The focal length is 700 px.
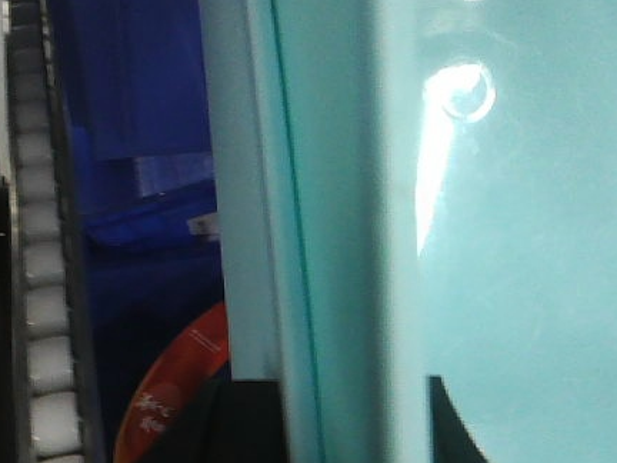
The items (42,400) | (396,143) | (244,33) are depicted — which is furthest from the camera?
(42,400)

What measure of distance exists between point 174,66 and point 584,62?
0.291m

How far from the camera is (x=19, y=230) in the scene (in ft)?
1.481

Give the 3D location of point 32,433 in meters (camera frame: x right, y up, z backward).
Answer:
(-0.143, -0.105, -0.371)

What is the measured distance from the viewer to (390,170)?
74 millimetres

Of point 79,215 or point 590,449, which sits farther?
point 79,215

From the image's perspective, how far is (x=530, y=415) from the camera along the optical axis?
0.202 meters

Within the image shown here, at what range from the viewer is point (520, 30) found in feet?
0.631

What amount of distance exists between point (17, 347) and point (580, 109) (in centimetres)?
32.8

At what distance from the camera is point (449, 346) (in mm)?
196

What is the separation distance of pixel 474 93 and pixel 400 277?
0.419 feet

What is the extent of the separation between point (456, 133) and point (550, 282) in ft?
0.164

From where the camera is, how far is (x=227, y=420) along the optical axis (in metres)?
0.096

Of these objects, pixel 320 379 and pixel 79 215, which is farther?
pixel 79 215

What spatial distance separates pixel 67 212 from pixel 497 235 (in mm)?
338

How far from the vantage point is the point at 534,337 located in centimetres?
19.8

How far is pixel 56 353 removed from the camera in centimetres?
39.9

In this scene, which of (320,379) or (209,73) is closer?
(320,379)

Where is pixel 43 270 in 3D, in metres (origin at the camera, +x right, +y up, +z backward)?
(-0.161, -0.024, -0.432)

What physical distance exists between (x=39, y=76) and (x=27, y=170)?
0.264 feet

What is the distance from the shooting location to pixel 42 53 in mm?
523

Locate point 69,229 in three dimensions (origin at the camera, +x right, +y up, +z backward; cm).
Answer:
(-15.3, 0.1, -45.3)

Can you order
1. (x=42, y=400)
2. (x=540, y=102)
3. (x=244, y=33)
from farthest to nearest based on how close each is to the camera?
(x=42, y=400) > (x=540, y=102) > (x=244, y=33)
